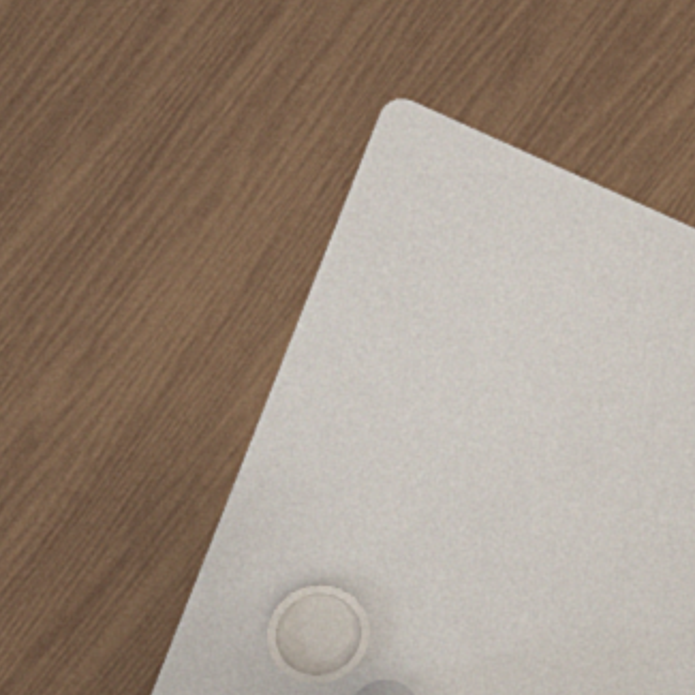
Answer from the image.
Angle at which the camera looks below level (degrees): 85
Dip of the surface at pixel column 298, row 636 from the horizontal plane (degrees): 1
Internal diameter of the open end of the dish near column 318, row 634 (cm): 4
